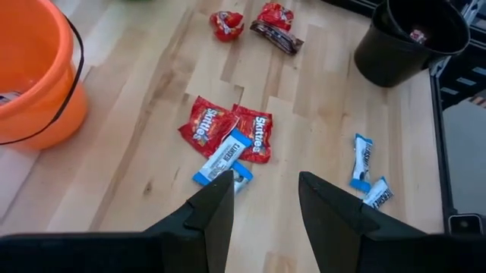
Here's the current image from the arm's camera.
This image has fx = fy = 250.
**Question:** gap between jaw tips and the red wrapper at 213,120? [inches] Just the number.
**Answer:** 10.1

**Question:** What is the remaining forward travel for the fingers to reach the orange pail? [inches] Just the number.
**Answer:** 5.1

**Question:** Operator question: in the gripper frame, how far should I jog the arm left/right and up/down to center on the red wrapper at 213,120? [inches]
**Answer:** left: 2.2, down: 1.7

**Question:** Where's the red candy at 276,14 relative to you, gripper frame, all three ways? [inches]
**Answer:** right: 1.8, up: 4.6, forward: 16.1

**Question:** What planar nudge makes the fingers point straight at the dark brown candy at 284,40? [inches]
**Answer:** right: 2.3, up: 2.8

